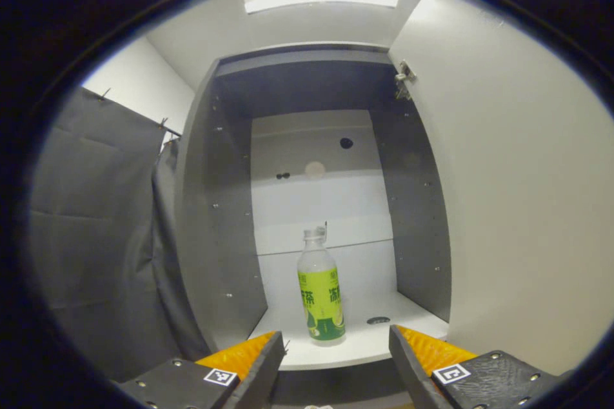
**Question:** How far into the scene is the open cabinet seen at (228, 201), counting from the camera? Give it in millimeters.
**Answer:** 369 mm.

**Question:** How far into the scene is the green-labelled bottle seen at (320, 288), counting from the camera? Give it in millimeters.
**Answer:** 299 mm.

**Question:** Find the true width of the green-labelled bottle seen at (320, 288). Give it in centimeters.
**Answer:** 6.3 cm.

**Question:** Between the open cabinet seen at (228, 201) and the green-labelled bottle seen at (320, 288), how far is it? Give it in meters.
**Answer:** 0.255 m.

